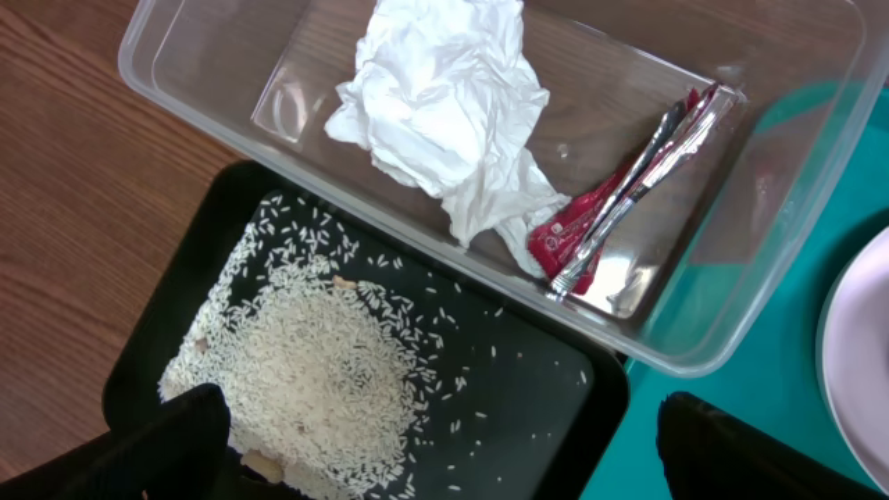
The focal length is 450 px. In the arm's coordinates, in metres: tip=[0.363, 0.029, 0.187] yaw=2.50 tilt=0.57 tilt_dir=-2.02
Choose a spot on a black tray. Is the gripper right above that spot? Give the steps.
Black tray: at (153, 320)
Where the gripper would land: (479, 335)
Offset right in the image ≈ -0.206 m
Offset up in the image ≈ 0.006 m
Image right, in the arm's axes = (cos(yaw), sin(yaw)) = (cos(2.50), sin(2.50)) = (-0.801, 0.598)
Image up, in the arm's axes = (-sin(yaw), cos(yaw)) = (-0.598, -0.801)
Move = offset right × image right + offset up × image up = -0.206 × (-0.801, 0.598) + 0.006 × (-0.598, -0.801) = (0.161, -0.128) m
Goal = tip + move = (0.363, 0.029) + (0.161, -0.128) = (0.524, -0.099) m
Length of the move = √(0.161² + (-0.128)²) = 0.206 m
Lined up (within 0.02 m)? 0.206 ≥ 0.02, so no
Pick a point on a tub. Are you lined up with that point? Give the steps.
Tub: at (723, 285)
Where the gripper would land: (479, 335)
Offset right in the image ≈ 0.112 m
Offset up in the image ≈ 0.030 m
Image right, in the arm's axes = (cos(yaw), sin(yaw)) = (cos(2.50), sin(2.50)) = (-0.801, 0.598)
Image up, in the arm's axes = (-sin(yaw), cos(yaw)) = (-0.598, -0.801)
Move = offset right × image right + offset up × image up = 0.112 × (-0.801, 0.598) + 0.030 × (-0.598, -0.801) = (-0.108, 0.043) m
Goal = tip + move = (0.363, 0.029) + (-0.108, 0.043) = (0.255, 0.072) m
Length of the move = √((-0.108)² + 0.043²) = 0.116 m
Lined up (within 0.02 m)? 0.116 ≥ 0.02, so no
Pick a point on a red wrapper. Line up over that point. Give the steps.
Red wrapper: at (610, 209)
Where the gripper would land: (479, 335)
Offset right in the image ≈ 0.072 m
Offset up in the image ≈ 0.072 m
Image right, in the arm's axes = (cos(yaw), sin(yaw)) = (cos(2.50), sin(2.50)) = (-0.801, 0.598)
Image up, in the arm's axes = (-sin(yaw), cos(yaw)) = (-0.598, -0.801)
Move = offset right × image right + offset up × image up = 0.072 × (-0.801, 0.598) + 0.072 × (-0.598, -0.801) = (-0.101, -0.015) m
Goal = tip + move = (0.363, 0.029) + (-0.101, -0.015) = (0.262, 0.014) m
Length of the move = √((-0.101)² + (-0.015)²) = 0.102 m
Lined up already (within 0.02 m)? 0.102 ≥ 0.02, so no
